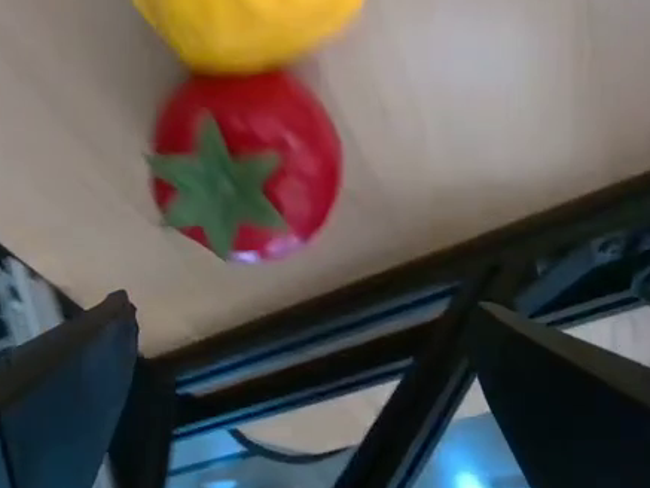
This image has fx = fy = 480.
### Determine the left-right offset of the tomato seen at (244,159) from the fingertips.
Best guess: 17 millimetres to the left.

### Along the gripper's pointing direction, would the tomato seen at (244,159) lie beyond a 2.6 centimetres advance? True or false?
true

